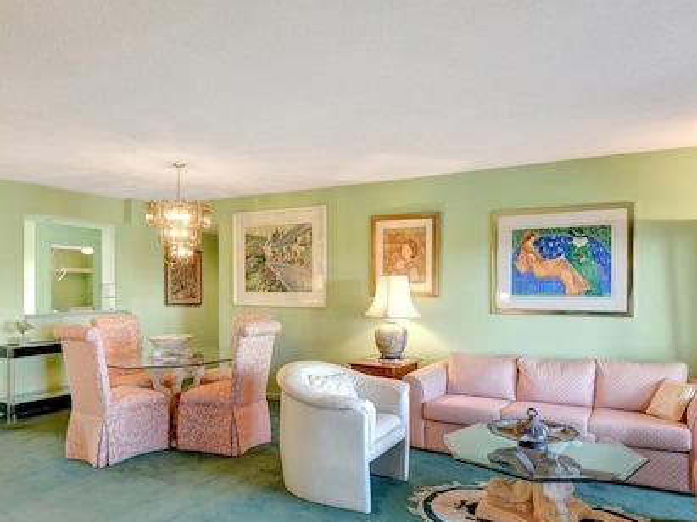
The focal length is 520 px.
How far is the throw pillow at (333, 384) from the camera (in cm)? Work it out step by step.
Edges: (308, 380), (355, 387)
Physical size ≈ 34.0 cm
Size in pixels = √((355 − 308)² + (387 − 380)²) = 48 px
Distance from the camera = focal length × physical size ÷ size in pixels = 520 × 34.0 ÷ 48 = 368.3 cm
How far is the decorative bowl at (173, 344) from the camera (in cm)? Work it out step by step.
Edges: (149, 341), (192, 337)
Physical size ≈ 36.5 cm
Size in pixels = √((192 − 149)² + (341 − 337)²) = 43 px
Distance from the camera = focal length × physical size ÷ size in pixels = 520 × 36.5 ÷ 43 = 441.4 cm
